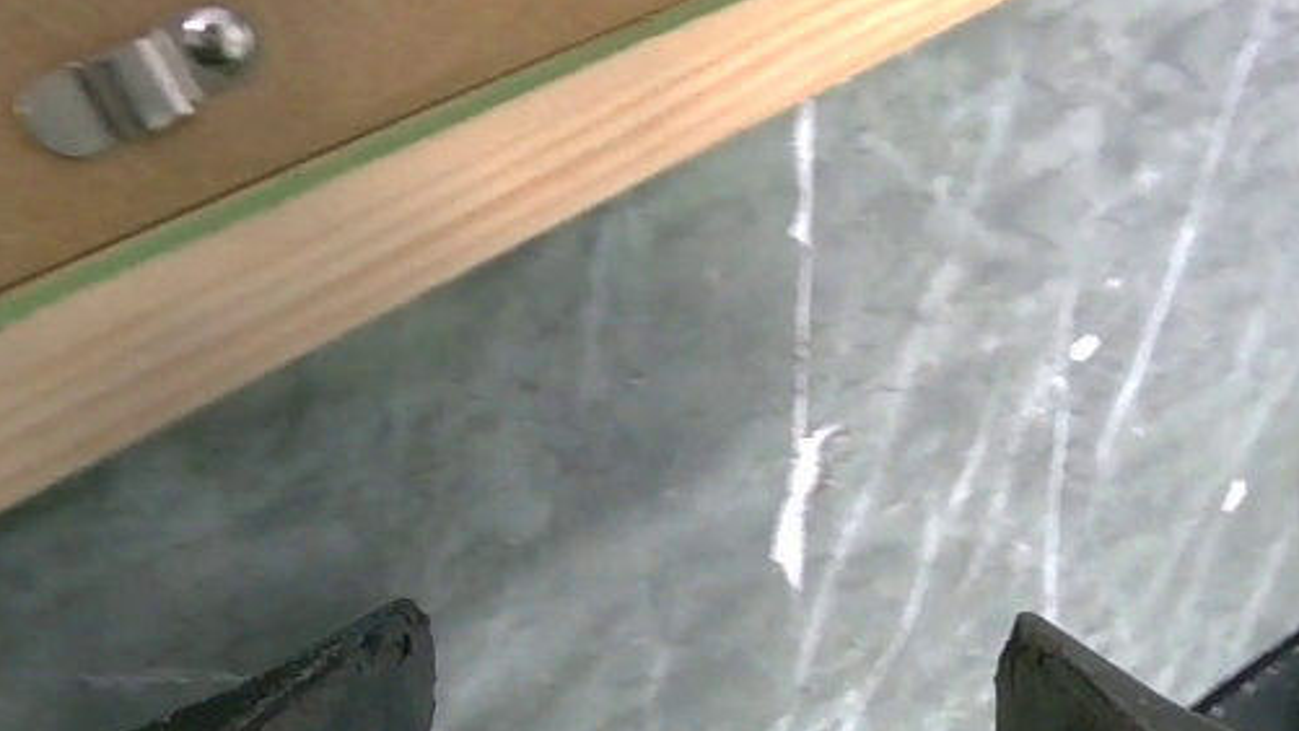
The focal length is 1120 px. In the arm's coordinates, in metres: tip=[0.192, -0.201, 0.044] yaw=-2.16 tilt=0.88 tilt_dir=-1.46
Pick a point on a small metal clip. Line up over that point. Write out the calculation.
Small metal clip: at (133, 89)
Spot straight below the gripper: (572, 551)
Error right in the picture ≈ -0.055 m
Error up in the picture ≈ 0.068 m
Picture right, in the arm's axes = (cos(yaw), sin(yaw)) = (cos(-2.16), sin(-2.16)) = (-0.556, -0.831)
Picture up, in the arm's axes = (-sin(yaw), cos(yaw)) = (0.831, -0.556)
Move = error right × picture right + error up × picture up = -0.055 × (-0.556, -0.831) + 0.068 × (0.831, -0.556) = (0.087, 0.008) m
Goal = tip + move = (0.192, -0.201) + (0.087, 0.008) = (0.279, -0.193) m
Distance to move = √(0.087² + 0.008²) = 0.087 m
Lined up before the move (within 0.02 m)? 0.087 ≥ 0.02, so no
